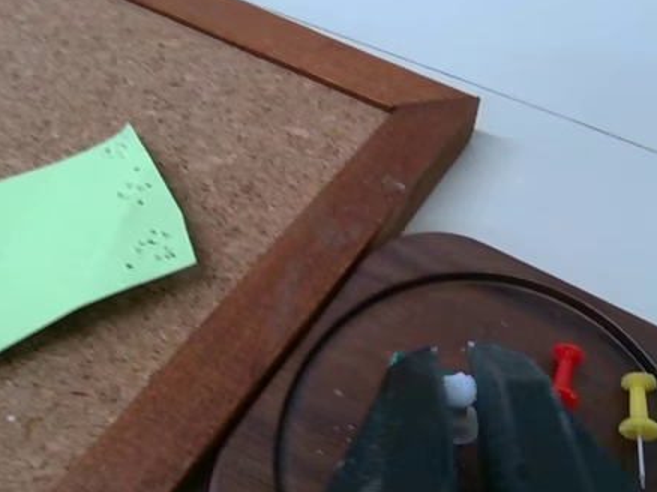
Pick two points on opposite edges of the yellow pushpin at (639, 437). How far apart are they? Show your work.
True size ≈ 2.2 cm
Opposite edges: (639, 372), (639, 480)
Size in the image = 480 - 372 = 108 px
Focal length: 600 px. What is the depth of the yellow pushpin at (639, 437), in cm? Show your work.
Distance = focal length · true size / size in the image = 600 · 2.2 / 108 = 12.2 cm
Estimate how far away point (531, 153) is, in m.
0.179
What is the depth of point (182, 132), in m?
0.151
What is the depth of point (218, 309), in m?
0.122
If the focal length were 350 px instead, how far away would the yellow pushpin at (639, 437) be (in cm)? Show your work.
Distance = focal length · true size / size in the image = 350 · 2.2 / 108 = 7.1 cm
